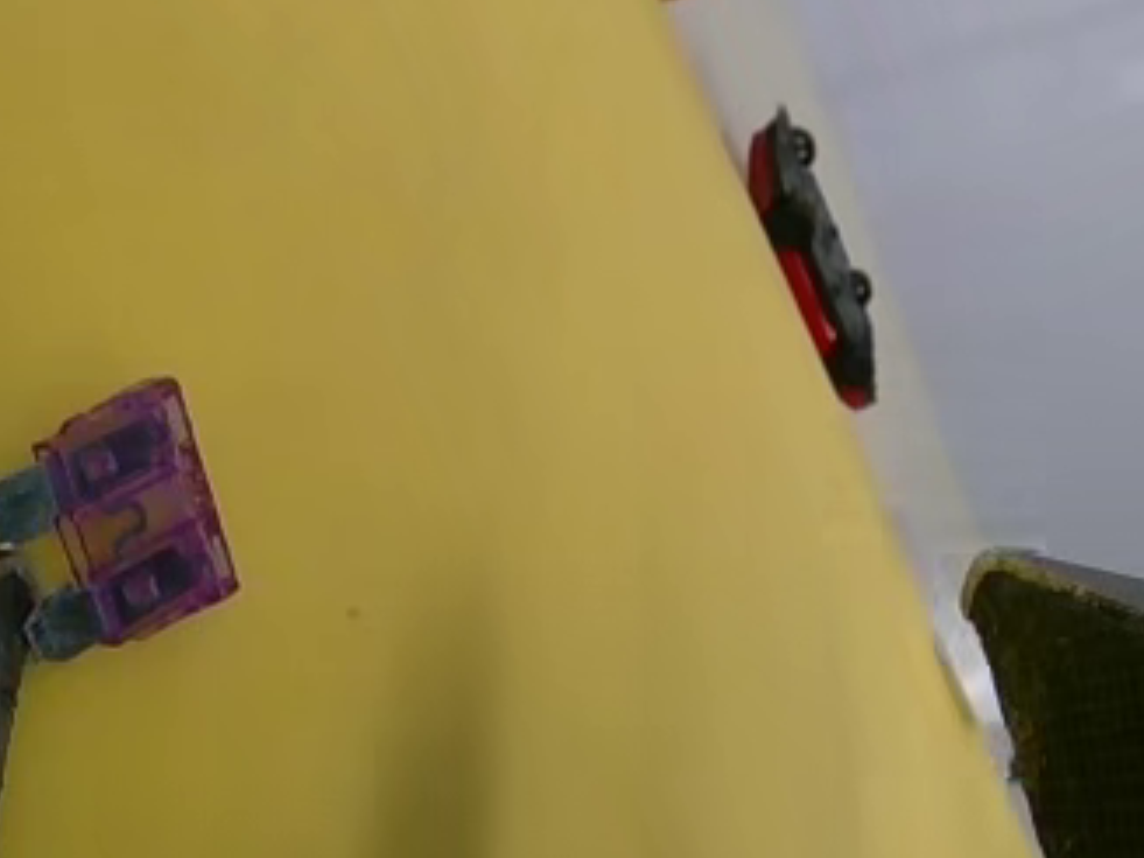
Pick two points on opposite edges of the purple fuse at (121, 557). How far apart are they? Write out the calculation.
Actual size ≈ 1.7 cm
Opposite edges: (71, 418), (149, 636)
Apparent size = √((149 - 71)² + (636 - 418)²) = 232 px
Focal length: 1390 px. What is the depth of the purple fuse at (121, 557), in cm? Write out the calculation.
Distance from the camera = focal length · actual size / apparent size = 1390 · 1.7 / 232 = 10.2 cm
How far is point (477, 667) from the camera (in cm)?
16.0
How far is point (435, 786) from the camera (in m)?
0.145
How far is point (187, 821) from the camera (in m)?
0.111
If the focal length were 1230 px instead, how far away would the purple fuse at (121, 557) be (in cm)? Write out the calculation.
Distance from the camera = focal length · actual size / apparent size = 1230 · 1.7 / 232 = 9.0 cm
